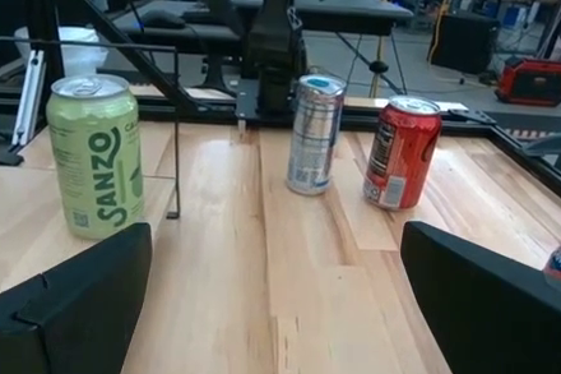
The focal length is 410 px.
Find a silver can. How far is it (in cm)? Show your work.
Location: (316, 135)
Edge pixels: (305, 195), (323, 75)
Size in the image = sqrt((323 - 305)^2 + (195 - 75)^2) = 121 px
True size ≈ 14.3 cm
Distance = focal length * true size / size in the image = 410 * 14.3 / 121 = 48.5 cm
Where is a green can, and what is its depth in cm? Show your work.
Location: (96, 156)
Edge pixels: (55, 161), (140, 149)
Size in the image = sqrt((140 - 55)^2 + (161 - 149)^2) = 86 px
True size ≈ 6.2 cm
Distance = focal length * true size / size in the image = 410 * 6.2 / 86 = 29.6 cm
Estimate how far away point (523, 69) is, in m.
3.394
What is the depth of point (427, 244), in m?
0.094
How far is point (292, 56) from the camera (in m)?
0.624
